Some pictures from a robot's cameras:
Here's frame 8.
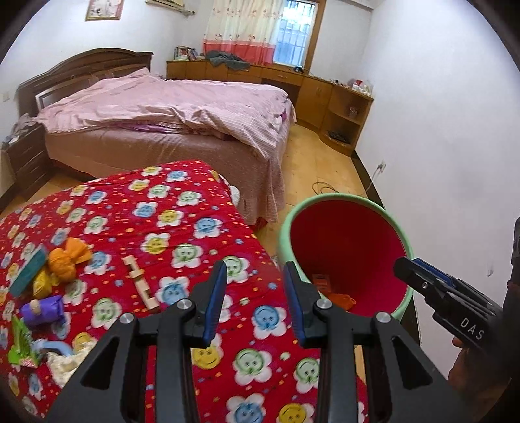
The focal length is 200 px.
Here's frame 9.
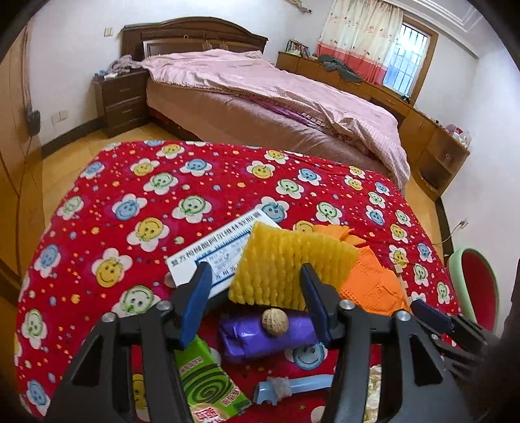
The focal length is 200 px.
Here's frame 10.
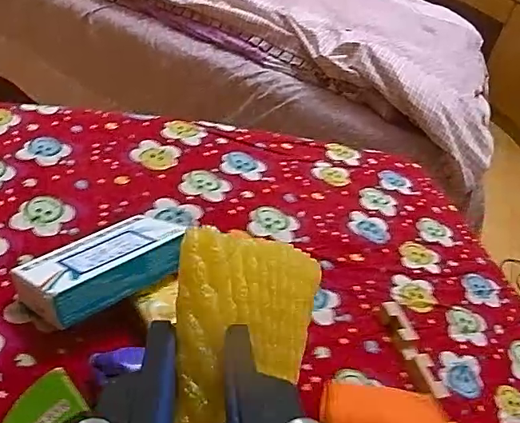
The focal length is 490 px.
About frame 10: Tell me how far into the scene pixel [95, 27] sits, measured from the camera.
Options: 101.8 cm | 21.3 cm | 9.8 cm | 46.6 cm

101.8 cm

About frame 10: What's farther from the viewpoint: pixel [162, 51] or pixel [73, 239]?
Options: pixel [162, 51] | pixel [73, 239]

pixel [162, 51]

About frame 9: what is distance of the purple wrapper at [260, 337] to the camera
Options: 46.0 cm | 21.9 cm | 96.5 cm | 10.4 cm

10.4 cm

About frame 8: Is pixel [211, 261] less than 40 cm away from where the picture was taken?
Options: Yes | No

Yes

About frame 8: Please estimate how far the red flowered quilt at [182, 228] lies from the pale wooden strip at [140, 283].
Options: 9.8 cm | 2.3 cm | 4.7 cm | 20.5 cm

9.8 cm

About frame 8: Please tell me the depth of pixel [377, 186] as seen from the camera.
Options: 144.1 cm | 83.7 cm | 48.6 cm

144.1 cm

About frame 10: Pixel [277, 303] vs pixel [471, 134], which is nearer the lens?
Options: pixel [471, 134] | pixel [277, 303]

pixel [277, 303]

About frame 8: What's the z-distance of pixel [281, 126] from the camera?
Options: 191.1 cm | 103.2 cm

103.2 cm

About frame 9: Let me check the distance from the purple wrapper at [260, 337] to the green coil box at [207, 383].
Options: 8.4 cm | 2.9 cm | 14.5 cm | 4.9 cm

4.9 cm

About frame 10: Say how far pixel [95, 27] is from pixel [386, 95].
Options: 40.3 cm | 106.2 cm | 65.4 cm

65.4 cm

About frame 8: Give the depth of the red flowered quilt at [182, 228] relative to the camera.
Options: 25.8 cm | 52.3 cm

25.8 cm

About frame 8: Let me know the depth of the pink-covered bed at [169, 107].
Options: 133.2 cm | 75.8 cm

75.8 cm

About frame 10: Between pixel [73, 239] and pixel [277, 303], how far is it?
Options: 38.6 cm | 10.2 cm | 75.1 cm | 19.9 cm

19.9 cm

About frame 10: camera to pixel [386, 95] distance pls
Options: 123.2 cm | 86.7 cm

86.7 cm

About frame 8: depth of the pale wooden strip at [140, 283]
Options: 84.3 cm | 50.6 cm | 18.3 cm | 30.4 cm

18.3 cm

